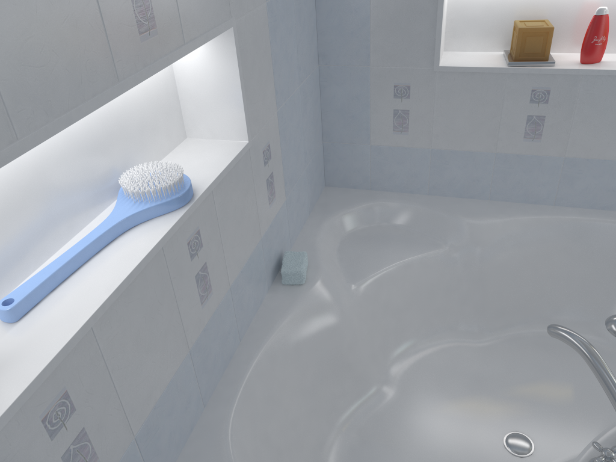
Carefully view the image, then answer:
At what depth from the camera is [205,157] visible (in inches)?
57.4

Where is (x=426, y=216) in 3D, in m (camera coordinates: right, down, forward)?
(0.50, -0.06, 2.23)

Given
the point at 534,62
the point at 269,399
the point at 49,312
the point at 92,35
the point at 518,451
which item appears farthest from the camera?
the point at 534,62

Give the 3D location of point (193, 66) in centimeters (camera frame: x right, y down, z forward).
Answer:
(-31, -45, 145)

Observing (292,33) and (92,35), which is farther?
(292,33)

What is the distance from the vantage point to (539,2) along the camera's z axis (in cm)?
197

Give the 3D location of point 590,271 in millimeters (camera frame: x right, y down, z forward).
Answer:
(1126, 160, 2127)

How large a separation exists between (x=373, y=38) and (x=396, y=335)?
1152 mm

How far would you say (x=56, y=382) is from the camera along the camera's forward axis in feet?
2.89

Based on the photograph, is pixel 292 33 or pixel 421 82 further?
pixel 421 82

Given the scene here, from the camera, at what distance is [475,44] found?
2108mm

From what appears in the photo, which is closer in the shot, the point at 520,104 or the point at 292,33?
the point at 292,33

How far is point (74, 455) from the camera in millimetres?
944

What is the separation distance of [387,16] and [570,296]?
1323mm

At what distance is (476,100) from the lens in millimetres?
2039

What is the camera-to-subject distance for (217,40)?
54.6 inches

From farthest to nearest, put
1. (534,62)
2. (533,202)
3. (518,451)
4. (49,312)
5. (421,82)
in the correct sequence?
(533,202)
(421,82)
(534,62)
(518,451)
(49,312)

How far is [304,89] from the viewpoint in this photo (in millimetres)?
1991

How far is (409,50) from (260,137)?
2.49 ft

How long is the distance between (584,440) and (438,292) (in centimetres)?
71

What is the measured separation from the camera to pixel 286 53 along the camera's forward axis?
1768 millimetres

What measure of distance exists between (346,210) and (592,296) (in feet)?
3.43

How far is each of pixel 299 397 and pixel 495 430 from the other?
684 millimetres
